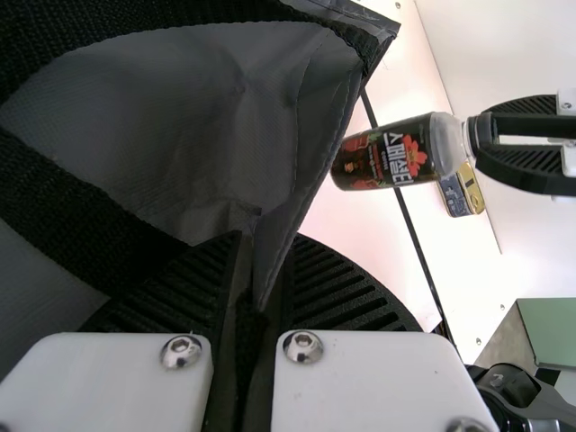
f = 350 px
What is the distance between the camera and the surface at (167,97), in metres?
0.174 m
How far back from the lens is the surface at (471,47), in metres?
0.708 m
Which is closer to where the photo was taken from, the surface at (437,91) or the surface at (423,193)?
the surface at (423,193)
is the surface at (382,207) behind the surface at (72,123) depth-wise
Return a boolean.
true
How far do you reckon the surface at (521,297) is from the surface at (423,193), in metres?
0.402 m
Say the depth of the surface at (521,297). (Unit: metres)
0.786 m
